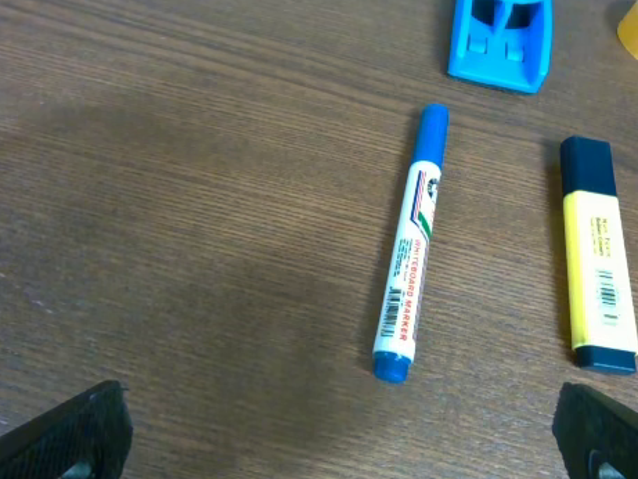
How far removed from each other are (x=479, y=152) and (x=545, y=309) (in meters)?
0.087

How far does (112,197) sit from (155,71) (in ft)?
0.259

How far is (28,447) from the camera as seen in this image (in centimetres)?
6.8

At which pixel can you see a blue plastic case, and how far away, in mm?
(503, 35), 262 mm

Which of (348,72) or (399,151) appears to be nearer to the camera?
(399,151)

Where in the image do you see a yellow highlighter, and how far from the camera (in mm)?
(597, 256), 191 mm

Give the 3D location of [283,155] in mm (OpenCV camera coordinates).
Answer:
(-17, -41, 223)

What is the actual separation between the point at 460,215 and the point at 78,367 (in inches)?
6.87

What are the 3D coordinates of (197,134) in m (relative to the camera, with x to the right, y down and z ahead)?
(-0.060, -0.052, 0.225)

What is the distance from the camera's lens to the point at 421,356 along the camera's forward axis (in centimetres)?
18.2

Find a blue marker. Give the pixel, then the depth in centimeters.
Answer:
(410, 242), 18.9 centimeters

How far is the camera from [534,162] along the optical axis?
0.232m

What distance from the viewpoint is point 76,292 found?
0.611 feet

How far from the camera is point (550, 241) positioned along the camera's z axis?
21.1cm

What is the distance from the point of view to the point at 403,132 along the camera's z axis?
0.772 ft

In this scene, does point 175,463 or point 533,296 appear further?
point 533,296

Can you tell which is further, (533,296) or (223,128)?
(223,128)

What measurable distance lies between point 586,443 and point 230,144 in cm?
19.1

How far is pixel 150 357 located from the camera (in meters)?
0.176

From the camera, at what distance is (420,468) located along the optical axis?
0.536 ft
